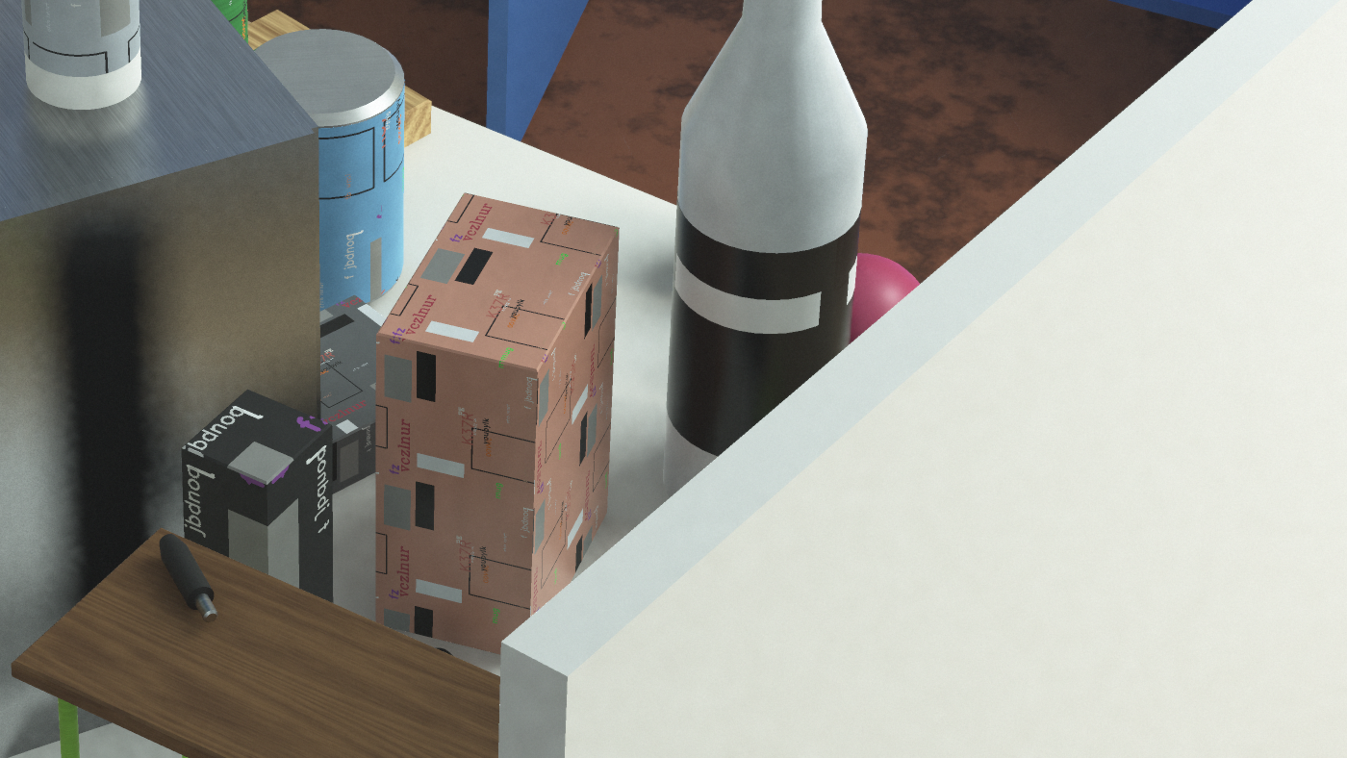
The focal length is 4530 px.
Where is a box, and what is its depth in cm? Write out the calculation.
Position in the image: (494, 420)
Edges: (482, 649), (501, 201)
Size in the image = sqrt((501 - 482)**2 + (649 - 201)**2) = 448 px
Physical size ~ 18.5 cm
Depth = focal length * physical size / size in the image = 4530 * 18.5 / 448 = 187.1 cm
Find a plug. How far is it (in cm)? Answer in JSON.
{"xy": [188, 576], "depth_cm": 157.3}
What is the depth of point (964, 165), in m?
3.256
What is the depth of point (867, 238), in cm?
318.2
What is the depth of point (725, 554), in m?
1.129
